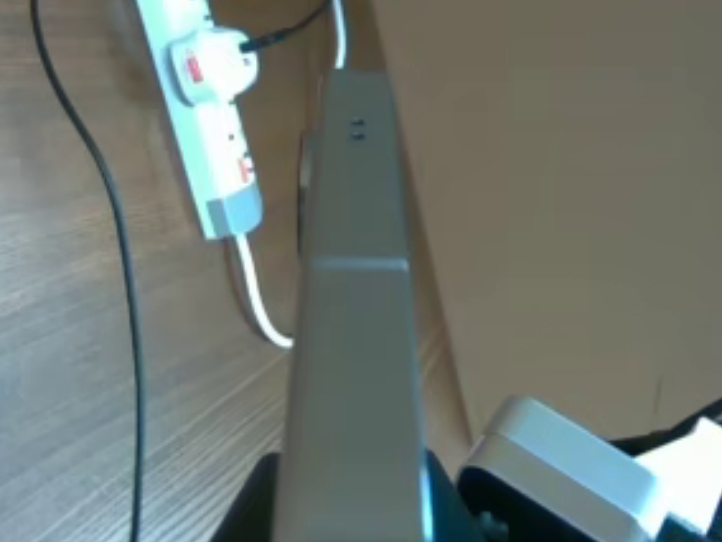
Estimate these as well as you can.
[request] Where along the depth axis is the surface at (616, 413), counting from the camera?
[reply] 97.0 cm
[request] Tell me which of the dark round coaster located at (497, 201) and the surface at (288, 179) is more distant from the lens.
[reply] This photo doesn't show any dark round coaster.
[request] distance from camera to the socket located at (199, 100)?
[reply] 56.8 cm
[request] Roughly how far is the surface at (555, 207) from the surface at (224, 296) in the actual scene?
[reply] 44.9 cm
